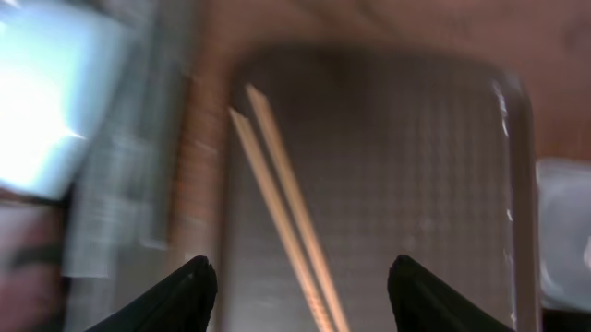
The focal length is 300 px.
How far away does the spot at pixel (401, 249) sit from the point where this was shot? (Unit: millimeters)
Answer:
280
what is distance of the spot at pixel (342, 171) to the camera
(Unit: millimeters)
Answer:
280
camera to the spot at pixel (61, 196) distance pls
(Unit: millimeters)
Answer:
235
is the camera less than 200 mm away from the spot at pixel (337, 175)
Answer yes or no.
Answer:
no
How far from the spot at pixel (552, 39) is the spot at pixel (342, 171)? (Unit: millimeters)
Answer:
292
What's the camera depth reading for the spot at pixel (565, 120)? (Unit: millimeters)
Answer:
324
